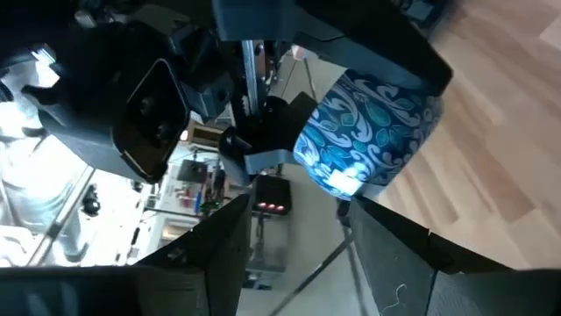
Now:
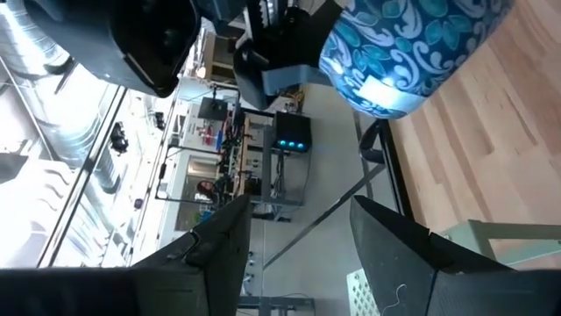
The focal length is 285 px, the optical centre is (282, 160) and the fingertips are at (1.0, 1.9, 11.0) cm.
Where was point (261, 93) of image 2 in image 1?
[244, 172]
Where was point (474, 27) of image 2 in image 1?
[413, 133]
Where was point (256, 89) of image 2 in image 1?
[239, 168]
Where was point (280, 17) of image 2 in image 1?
[260, 109]
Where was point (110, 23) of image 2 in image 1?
[113, 129]
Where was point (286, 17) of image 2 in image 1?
[265, 108]
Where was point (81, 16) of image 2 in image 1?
[88, 123]
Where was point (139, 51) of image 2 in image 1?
[135, 147]
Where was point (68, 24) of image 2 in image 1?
[75, 129]
